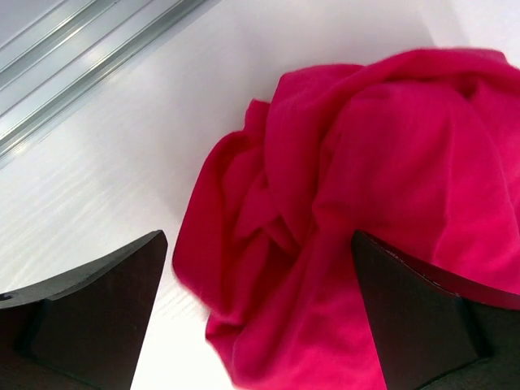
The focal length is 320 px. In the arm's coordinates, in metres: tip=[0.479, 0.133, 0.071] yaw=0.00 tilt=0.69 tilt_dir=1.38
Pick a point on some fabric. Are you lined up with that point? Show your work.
Fabric: pixel (396, 148)
Spot straight below the gripper: (255, 231)
Error right in the picture ≈ 0.053 m
Error up in the picture ≈ 0.042 m
Picture right, in the arm's axes = (cos(yaw), sin(yaw)) = (cos(0.00), sin(0.00)) = (1.000, 0.000)
Picture up, in the arm's axes = (-sin(yaw), cos(yaw)) = (0.000, 1.000)
Move = error right × picture right + error up × picture up = 0.053 × (1.000, 0.000) + 0.042 × (0.000, 1.000) = (0.053, 0.042) m
Target = tip + move = (0.479, 0.133) + (0.053, 0.042) = (0.532, 0.175) m
Distance to move = √(0.053² + 0.042²) = 0.068 m
Lined up (within 0.02 m)? 0.068 ≥ 0.02, so no
